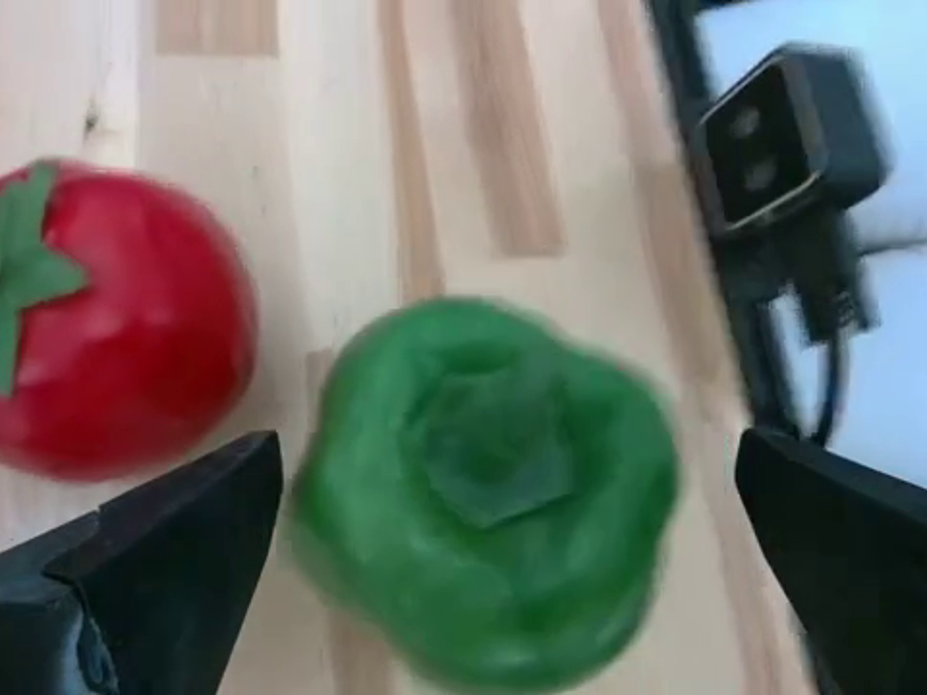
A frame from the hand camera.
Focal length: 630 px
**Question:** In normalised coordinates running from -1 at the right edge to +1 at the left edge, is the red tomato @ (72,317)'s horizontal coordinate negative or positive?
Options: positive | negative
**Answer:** positive

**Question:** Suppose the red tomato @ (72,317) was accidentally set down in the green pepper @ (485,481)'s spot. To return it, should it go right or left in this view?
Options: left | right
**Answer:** left

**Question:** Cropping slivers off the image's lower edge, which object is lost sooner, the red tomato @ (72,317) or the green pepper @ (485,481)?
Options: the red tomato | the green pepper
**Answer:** the green pepper

